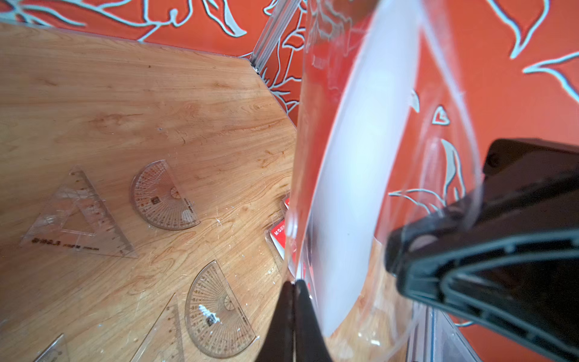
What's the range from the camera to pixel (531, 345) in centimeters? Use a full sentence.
The range from the camera to pixel (531, 345) is 7.3 centimeters.
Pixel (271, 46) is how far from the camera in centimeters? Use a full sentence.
The photo places pixel (271, 46) at a depth of 58.8 centimeters.
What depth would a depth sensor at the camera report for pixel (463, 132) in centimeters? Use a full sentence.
Relative to the camera, pixel (463, 132) sits at a depth of 40.9 centimeters.
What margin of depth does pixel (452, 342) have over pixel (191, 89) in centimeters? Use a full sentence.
The distance from the camera to pixel (452, 342) exceeds that to pixel (191, 89) by 9.6 centimeters.
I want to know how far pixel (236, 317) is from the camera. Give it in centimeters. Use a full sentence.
The estimated depth of pixel (236, 317) from the camera is 24.1 centimeters.
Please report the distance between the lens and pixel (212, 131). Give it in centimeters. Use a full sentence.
The estimated depth of pixel (212, 131) from the camera is 36.2 centimeters.
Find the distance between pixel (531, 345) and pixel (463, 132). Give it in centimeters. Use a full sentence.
Going straight from pixel (531, 345) to pixel (463, 132) covers 44.6 centimeters.
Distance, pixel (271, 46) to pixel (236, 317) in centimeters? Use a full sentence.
Measured in 3D, the distance from pixel (271, 46) to pixel (236, 317) is 61.4 centimeters.
